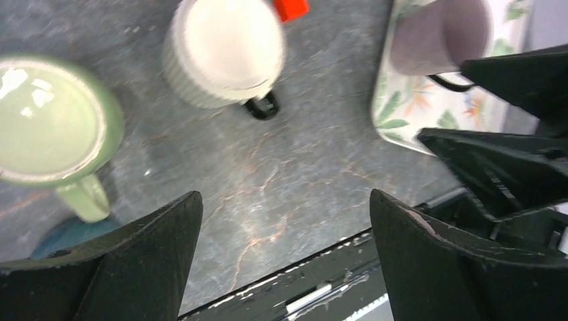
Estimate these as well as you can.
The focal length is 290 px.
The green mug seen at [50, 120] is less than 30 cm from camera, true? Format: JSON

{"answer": true}

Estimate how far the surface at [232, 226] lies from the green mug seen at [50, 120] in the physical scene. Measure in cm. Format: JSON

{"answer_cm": 20}

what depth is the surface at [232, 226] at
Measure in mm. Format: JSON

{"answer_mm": 326}

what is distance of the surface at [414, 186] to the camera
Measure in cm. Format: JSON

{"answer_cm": 46}

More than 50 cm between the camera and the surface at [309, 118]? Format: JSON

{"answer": false}

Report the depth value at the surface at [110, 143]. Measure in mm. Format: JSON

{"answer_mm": 193}

